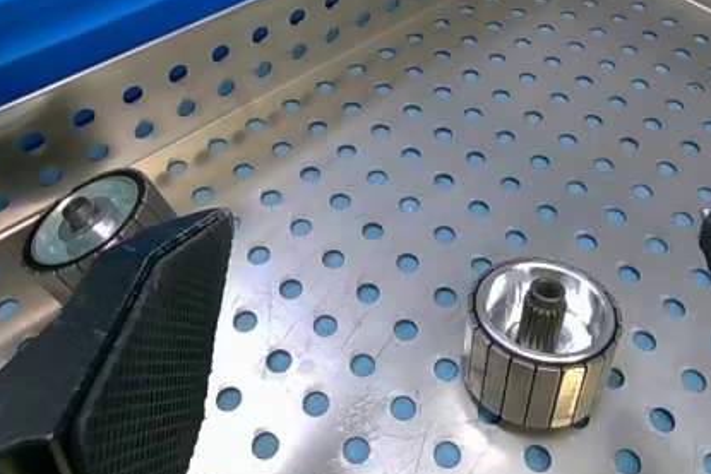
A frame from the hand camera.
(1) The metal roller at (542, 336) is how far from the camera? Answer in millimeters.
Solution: ~152 mm
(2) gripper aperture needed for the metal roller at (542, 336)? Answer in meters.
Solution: ~0.033 m
